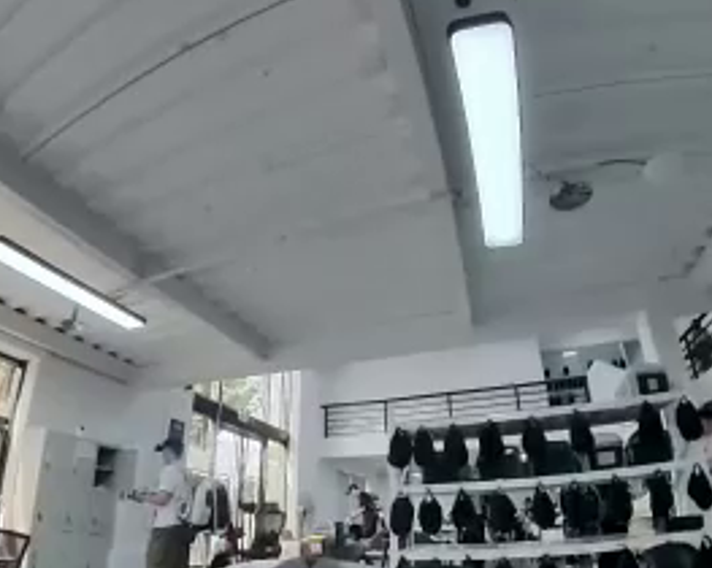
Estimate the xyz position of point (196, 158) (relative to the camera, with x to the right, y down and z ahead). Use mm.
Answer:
(-794, -660, 1998)

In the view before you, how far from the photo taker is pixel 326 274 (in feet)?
9.670

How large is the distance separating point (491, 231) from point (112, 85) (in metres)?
1.850

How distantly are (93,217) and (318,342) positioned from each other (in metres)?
2.234

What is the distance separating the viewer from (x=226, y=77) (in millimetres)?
1645

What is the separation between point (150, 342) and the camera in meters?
3.887

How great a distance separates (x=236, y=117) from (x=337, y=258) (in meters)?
1.202

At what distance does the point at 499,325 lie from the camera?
334.0 centimetres

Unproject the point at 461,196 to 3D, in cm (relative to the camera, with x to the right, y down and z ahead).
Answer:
(58.8, -49.8, 230.6)

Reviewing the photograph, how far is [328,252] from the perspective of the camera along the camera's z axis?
8.968 ft

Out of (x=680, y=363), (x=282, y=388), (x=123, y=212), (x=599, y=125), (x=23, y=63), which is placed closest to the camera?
(x=23, y=63)

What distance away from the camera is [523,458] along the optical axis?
2.436 m

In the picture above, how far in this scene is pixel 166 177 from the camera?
82.06 inches

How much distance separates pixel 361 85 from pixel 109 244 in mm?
1758

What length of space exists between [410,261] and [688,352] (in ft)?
21.881

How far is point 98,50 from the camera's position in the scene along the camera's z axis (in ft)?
4.728

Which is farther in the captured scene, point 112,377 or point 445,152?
point 112,377

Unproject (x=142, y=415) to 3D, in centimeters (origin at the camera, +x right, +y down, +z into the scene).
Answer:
(-265.1, 156.1, 446.3)

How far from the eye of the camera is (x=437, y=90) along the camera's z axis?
5.793 ft

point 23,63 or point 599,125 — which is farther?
point 599,125

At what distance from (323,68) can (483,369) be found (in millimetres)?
7126

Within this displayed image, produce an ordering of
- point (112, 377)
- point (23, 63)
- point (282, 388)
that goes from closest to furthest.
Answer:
point (23, 63), point (112, 377), point (282, 388)

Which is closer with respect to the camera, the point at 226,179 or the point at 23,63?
the point at 23,63
